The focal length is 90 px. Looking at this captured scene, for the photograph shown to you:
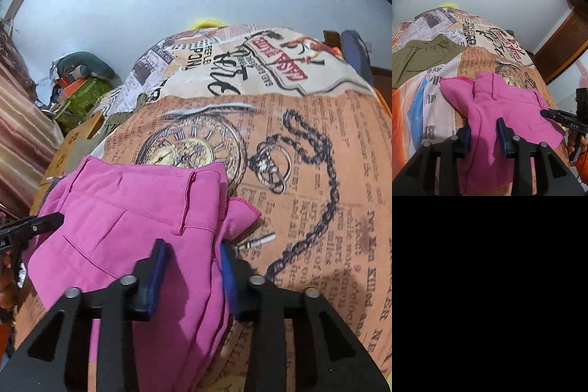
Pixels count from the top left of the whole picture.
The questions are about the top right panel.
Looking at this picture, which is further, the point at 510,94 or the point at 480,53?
the point at 480,53

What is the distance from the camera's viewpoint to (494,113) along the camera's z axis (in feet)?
0.402

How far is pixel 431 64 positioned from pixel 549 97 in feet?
1.552

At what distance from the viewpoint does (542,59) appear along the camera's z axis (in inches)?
72.64

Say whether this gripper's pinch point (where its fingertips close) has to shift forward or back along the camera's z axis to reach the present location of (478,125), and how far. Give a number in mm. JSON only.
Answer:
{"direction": "back", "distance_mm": 31}

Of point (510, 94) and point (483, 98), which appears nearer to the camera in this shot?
point (483, 98)

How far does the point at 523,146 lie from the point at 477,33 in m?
0.514

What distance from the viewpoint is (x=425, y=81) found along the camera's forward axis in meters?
0.164

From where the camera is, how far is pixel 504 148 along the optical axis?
2.75 inches

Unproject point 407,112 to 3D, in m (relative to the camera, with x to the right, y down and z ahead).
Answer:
(-0.151, 0.027, 0.119)

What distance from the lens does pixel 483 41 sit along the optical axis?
297mm

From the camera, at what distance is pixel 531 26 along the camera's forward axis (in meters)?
1.271

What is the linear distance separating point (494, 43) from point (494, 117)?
0.339 metres

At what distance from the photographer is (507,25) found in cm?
122.9

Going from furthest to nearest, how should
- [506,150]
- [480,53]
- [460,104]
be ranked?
1. [480,53]
2. [460,104]
3. [506,150]

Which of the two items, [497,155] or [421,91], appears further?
[421,91]

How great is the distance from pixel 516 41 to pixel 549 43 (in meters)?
1.881

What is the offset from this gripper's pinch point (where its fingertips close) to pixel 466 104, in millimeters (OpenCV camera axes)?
(-24, -25, -13)

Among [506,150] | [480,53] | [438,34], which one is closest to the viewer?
[506,150]

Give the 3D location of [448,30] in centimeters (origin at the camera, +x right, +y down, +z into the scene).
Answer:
(-19.7, -32.7, 32.3)

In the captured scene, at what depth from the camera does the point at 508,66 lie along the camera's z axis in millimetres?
277

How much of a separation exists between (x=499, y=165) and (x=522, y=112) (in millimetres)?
106

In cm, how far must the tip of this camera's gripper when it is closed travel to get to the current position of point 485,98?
3.2

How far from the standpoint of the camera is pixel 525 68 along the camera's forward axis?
1.208 feet

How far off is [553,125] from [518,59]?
32.5cm

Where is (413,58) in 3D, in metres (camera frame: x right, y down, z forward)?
(-0.242, -0.129, 0.200)

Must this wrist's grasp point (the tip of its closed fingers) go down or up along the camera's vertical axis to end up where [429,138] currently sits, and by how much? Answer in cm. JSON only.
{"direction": "down", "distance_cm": 1.8}
